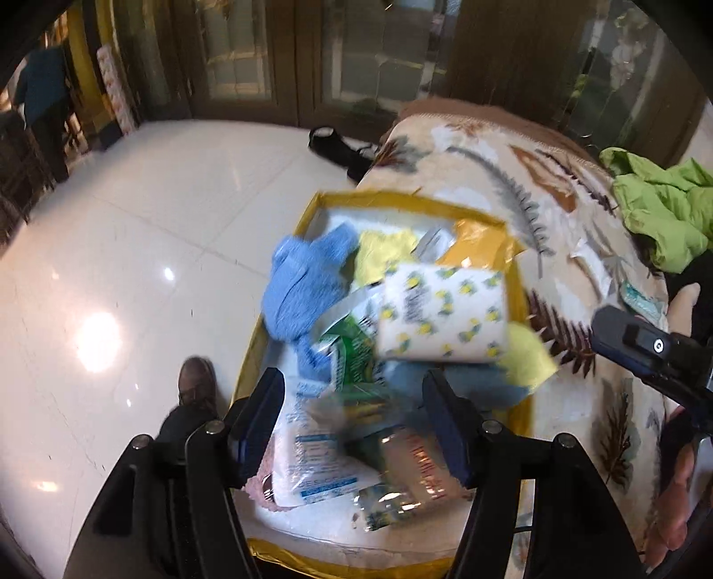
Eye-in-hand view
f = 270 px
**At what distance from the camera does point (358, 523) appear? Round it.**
Close to 14 cm.

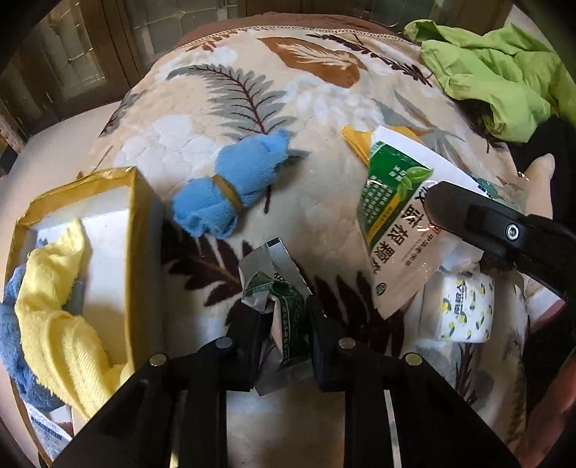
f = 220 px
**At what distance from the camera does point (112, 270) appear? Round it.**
Close to 12 cm.

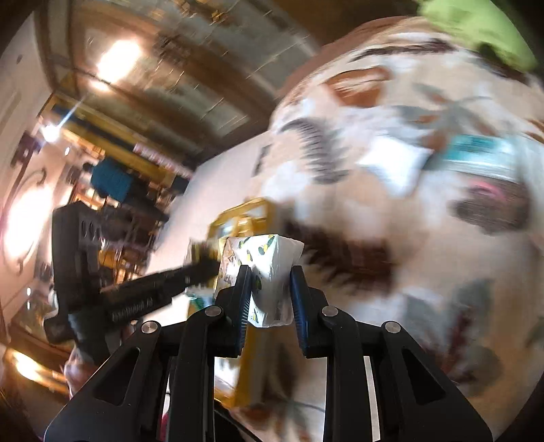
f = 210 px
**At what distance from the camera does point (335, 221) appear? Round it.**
Close to 24 cm.

